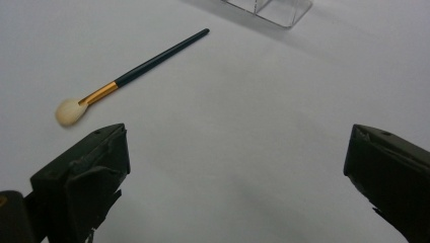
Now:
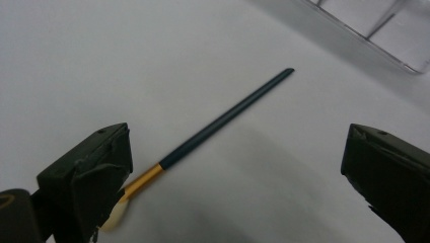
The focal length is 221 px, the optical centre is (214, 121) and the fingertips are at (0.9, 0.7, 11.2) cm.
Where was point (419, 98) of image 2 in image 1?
[289, 40]
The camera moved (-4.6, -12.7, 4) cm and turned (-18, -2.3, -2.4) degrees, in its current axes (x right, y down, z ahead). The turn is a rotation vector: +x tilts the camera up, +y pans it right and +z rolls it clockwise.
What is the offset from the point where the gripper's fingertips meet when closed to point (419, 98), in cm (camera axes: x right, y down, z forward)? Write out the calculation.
Same point in image 1: (289, 40)
Lens distortion: small
With the camera's turn undone = (289, 40) rotated by (18, 2.3, 2.4) degrees = (320, -50)
Parallax in y = -50 - 98 = -148 px
Pixels from centre = -50 - 121 = -171 px
Depth = (focal length * move down - pixels from centre * move ahead) / parallax = (221 * (-12.7) - (-171) * 4) / (-148) = (-2806.7 - (-684)) / (-148) = -2122.7 / (-148) = 14.3 cm
Right of the camera = (x - centre x) * depth / focal length = (419 - 214) * 14.3 / 221 = 13.3 cm
Down from the camera = (y - centre y) * depth / focal length = (98 - 121) * 14.3 / 221 = -1.5 cm
From the fingertips = (right, down, depth) - fingertips = (13.3, -1.5, 14.3) - (0.9, 0.7, 11.2) = (12.4, -2.2, 3.1) cm
Between the fingers? no
